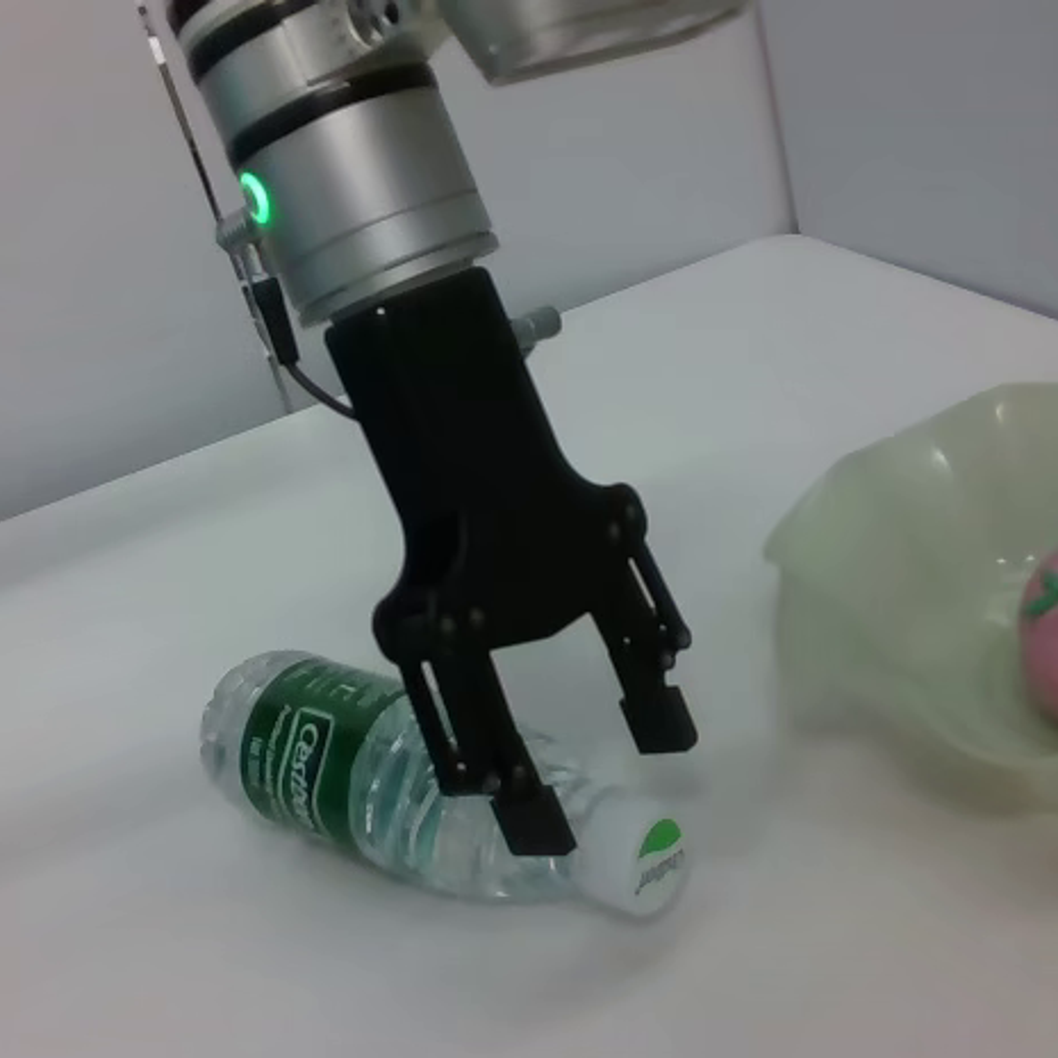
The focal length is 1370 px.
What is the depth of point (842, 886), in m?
0.402
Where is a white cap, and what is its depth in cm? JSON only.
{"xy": [631, 865], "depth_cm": 38.0}
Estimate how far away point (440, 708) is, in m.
0.361
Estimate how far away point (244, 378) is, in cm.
87.2
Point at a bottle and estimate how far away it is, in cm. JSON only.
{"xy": [312, 745], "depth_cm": 44.1}
